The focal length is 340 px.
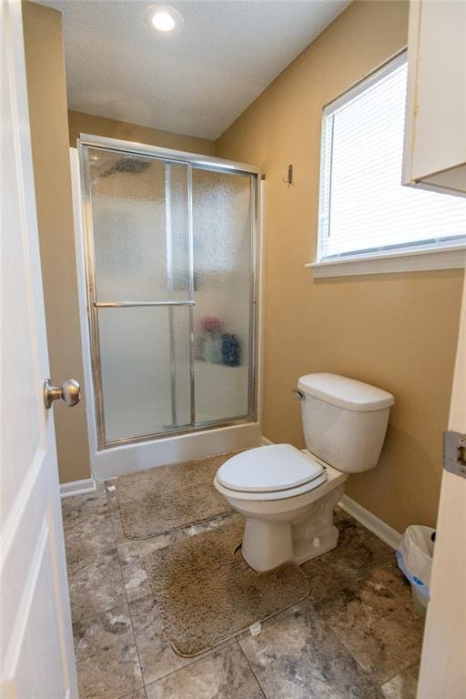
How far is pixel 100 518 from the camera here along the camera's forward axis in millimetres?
1750

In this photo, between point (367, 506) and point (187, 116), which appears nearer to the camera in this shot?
point (367, 506)

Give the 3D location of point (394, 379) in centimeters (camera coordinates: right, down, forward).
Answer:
(70, 13, 146)

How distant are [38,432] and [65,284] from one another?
53.9 inches

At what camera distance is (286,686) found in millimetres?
1001

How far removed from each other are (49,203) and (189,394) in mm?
1407

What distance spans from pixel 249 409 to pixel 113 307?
1.23 m

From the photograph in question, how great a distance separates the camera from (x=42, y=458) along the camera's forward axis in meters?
0.67

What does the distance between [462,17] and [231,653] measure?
167 cm

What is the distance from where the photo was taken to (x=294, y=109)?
1928 mm

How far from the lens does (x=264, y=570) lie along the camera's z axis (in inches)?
54.9

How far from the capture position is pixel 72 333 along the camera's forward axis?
1.87 m

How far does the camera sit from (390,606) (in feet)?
4.13

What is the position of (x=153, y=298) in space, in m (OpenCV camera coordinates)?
(-0.52, -0.33, 2.19)

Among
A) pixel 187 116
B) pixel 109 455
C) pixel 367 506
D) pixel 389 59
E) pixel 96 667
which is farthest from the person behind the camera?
pixel 187 116

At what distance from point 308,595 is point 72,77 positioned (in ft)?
9.90

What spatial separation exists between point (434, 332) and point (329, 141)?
1134 mm

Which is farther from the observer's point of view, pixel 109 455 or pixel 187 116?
pixel 187 116

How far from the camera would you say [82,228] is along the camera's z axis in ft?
6.22

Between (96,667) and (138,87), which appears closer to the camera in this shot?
(96,667)

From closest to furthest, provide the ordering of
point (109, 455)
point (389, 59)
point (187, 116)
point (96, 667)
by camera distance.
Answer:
point (96, 667) < point (389, 59) < point (109, 455) < point (187, 116)

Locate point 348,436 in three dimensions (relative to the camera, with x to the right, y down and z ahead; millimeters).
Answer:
(473, 357, 1390)

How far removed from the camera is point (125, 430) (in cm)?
221
